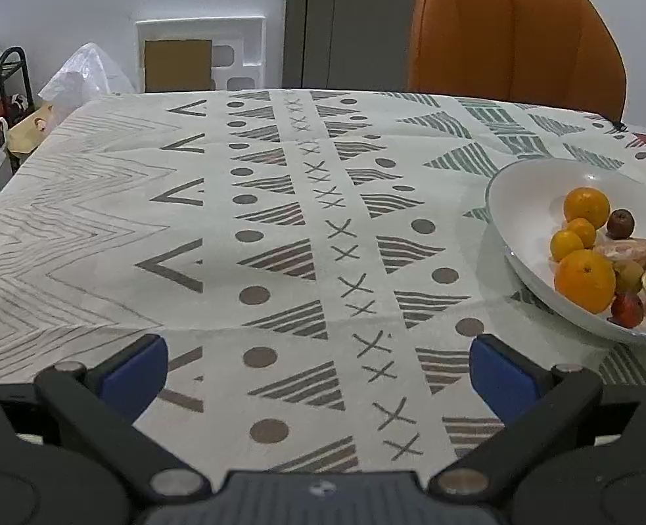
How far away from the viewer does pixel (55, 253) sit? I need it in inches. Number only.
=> 12
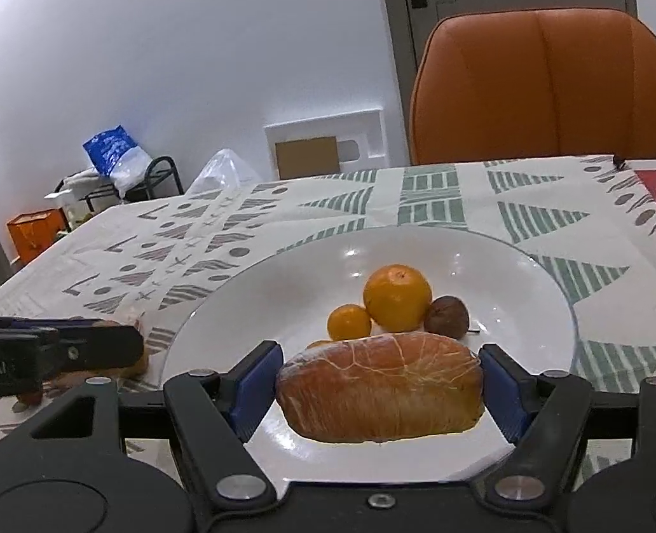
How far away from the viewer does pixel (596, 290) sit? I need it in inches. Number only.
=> 10
